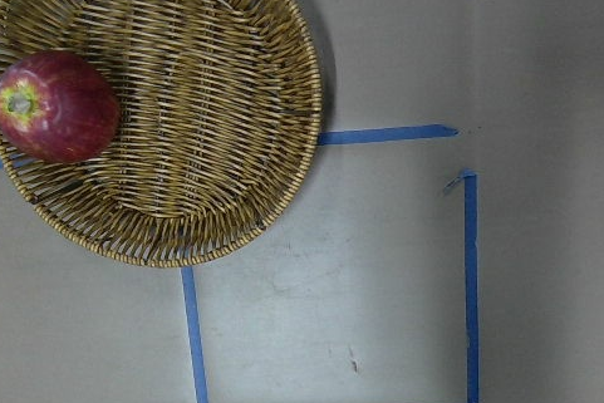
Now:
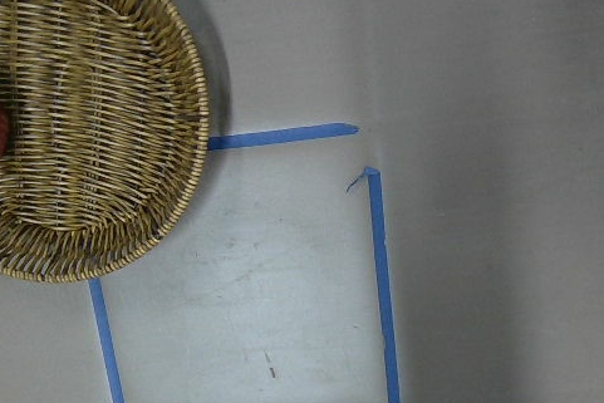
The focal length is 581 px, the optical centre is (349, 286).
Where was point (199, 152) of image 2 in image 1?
[308, 146]
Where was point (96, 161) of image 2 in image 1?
[199, 151]
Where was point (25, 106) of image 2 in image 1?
[135, 94]
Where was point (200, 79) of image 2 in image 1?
[315, 75]
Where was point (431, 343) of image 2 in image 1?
[514, 345]
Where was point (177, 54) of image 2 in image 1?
[292, 50]
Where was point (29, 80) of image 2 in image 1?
[140, 70]
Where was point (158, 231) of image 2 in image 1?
[263, 222]
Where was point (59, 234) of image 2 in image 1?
[158, 220]
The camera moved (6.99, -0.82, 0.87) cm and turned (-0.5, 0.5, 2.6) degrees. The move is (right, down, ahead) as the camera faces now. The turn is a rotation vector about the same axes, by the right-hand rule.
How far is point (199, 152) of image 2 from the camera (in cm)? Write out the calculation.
In image 1: (308, 146)
Lens distortion: small
Without the rotation = (308, 146) rotated by (0.5, -0.5, -2.6) degrees = (296, 143)
Disparity in x = 296 − 199 = 97 px
Pixels from centre = 296 − 349 = -53 px
Depth = (focal length × move right − pixels from centre × move ahead) ÷ disparity = (581 × 6.99 − (-53) × 0.87) ÷ 97 = (4061.19 − (-46.11)) ÷ 97 = 4107.3 ÷ 97 = 42.3 cm
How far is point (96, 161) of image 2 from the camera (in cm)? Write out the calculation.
In image 1: (199, 151)
Lens distortion: small
Without the rotation = (199, 151) rotated by (0.5, -0.5, -2.6) degrees = (187, 152)
Disparity in x = 187 − 96 = 91 px
Pixels from centre = 187 − 349 = -162 px
Depth = (focal length × move right − pixels from centre × move ahead) ÷ disparity = (581 × 6.99 − (-162) × 0.87) ÷ 91 = (4061.19 − (-140.94)) ÷ 91 = 4202.13 ÷ 91 = 46.2 cm
